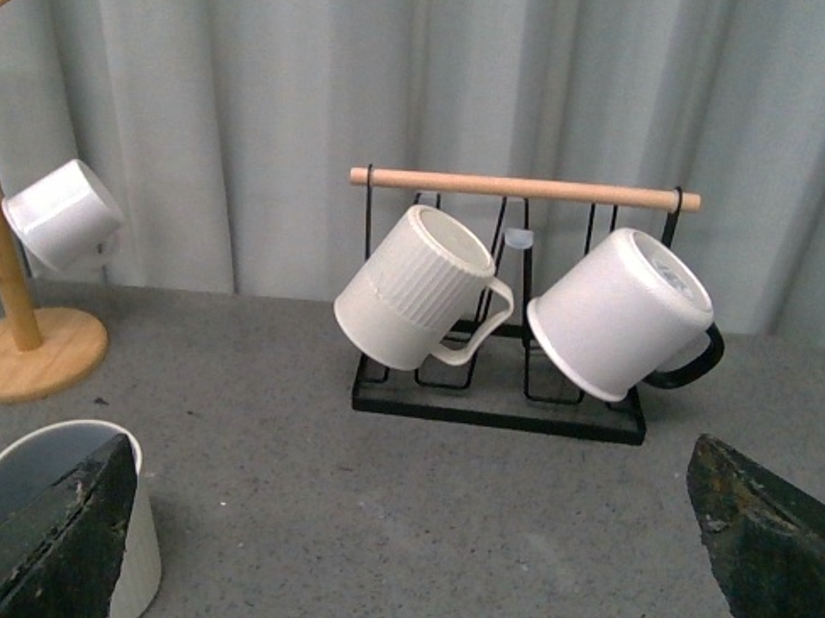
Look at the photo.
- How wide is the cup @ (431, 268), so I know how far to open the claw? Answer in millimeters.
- Just about 106 mm.
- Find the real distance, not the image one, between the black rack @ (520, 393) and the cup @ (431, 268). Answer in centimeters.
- Close to 16.9 cm.
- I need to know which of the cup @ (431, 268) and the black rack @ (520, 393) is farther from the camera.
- The black rack is further away.
